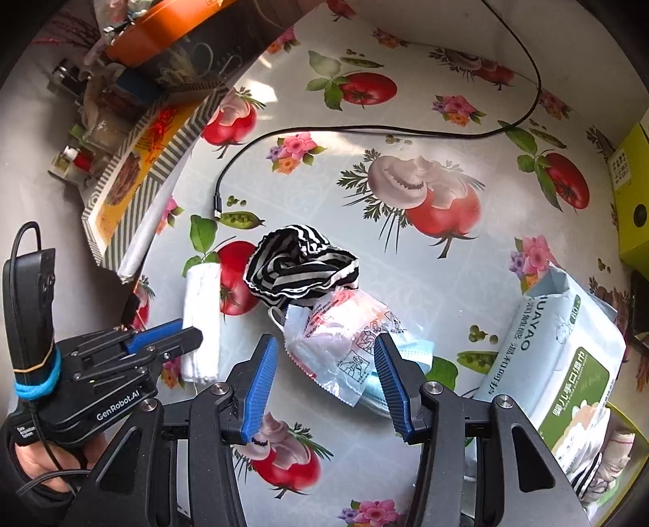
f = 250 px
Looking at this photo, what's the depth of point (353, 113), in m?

about 0.220 meters

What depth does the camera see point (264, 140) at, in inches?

about 9.4 inches

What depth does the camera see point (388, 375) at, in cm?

about 9.4 centimeters

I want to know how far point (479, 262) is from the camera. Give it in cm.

about 16.2 centimeters

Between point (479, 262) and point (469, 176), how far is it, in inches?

about 3.1 inches

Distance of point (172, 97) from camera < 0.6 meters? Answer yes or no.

yes

